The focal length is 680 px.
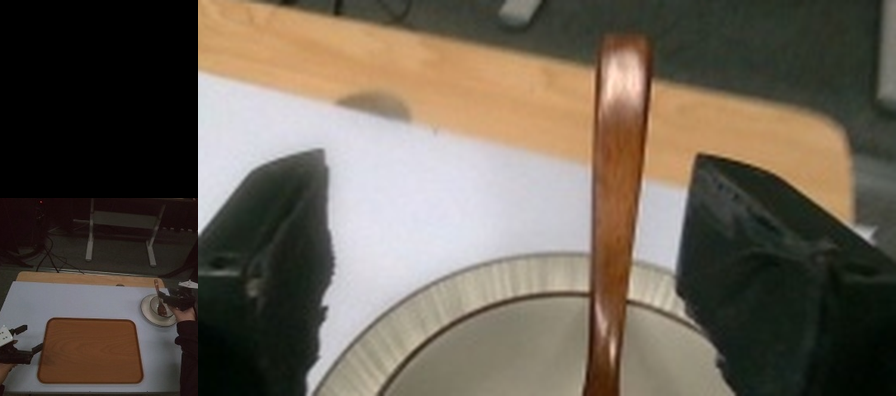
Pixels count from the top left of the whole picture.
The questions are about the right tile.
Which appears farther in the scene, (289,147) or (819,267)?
(289,147)

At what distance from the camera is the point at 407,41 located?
422 millimetres

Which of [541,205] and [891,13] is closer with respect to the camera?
[541,205]

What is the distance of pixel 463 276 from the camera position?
0.247m

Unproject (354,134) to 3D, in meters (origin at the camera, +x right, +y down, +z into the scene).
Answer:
(-0.099, -0.033, 0.336)

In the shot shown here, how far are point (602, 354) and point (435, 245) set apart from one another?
12.6 centimetres

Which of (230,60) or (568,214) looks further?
(230,60)

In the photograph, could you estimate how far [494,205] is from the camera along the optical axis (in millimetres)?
312

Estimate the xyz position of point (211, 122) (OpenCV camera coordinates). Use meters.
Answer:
(-0.177, -0.040, 0.333)

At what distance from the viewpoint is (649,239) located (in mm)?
307

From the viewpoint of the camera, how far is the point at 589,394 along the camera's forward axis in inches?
7.40

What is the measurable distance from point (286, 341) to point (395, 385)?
10.5 centimetres

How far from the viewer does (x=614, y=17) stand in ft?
4.943

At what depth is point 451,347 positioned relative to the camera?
0.187 meters

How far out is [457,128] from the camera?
37.3 centimetres

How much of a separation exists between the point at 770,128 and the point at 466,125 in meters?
0.167

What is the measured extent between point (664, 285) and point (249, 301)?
0.201m
